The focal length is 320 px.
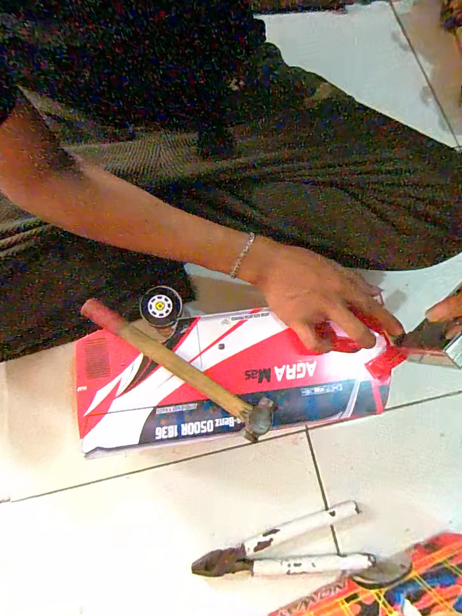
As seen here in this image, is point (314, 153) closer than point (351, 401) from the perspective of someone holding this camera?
No

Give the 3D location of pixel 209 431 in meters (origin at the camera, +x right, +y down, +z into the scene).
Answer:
(-0.023, 0.132, 0.346)

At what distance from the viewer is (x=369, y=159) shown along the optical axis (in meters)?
0.401

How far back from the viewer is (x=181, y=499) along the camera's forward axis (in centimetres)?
46.6

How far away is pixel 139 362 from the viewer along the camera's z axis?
363 millimetres

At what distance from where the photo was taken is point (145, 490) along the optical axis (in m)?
0.464

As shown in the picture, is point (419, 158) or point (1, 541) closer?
point (419, 158)

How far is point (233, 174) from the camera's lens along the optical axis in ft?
1.402

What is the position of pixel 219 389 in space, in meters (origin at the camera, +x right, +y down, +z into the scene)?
(-0.012, 0.086, 0.344)

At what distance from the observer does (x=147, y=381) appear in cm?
35.6

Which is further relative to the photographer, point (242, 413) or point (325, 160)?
point (325, 160)

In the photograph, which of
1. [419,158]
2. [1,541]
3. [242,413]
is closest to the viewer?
[242,413]

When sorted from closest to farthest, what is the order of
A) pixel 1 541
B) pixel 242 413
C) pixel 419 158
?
pixel 242 413 → pixel 419 158 → pixel 1 541

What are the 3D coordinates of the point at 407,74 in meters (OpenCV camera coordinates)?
(0.355, -0.469, 0.651)

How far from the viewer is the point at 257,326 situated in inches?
14.92

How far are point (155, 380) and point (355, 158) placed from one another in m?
0.364

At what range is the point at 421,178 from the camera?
0.374m

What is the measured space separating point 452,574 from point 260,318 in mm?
341

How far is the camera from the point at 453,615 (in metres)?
0.302

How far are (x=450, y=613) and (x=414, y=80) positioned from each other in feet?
2.735

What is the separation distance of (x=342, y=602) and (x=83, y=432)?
1.136ft

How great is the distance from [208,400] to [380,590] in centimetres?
28.4

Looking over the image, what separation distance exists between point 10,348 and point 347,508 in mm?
471
